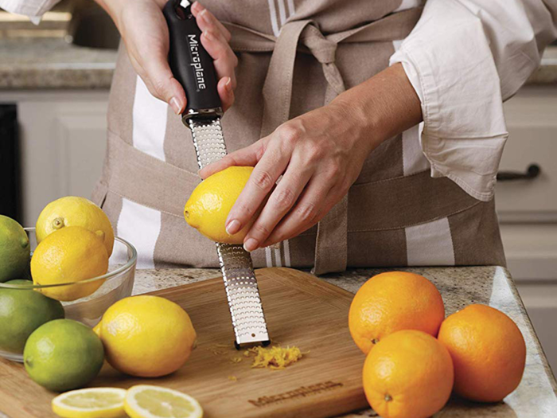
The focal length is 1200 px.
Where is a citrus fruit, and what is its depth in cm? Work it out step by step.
Pixel: (146, 336)
Endpoints: (95, 328), (194, 342)
Size in the image = √((194 - 95)² + (342 - 328)²) = 100 px
Physical size ≈ 8.2 cm
Depth = focal length · physical size / size in the image = 1200 · 8.2 / 100 = 98.4 cm
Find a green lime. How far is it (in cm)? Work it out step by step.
Pixel: (63, 355)
Endpoints: (23, 358), (103, 352)
Size in the image = √((103 - 23)² + (358 - 352)²) = 80 px
Physical size ≈ 6.5 cm
Depth = focal length · physical size / size in the image = 1200 · 6.5 / 80 = 97.5 cm
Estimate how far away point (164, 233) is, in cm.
135.8
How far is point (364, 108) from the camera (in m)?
1.183
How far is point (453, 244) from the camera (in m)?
1.351
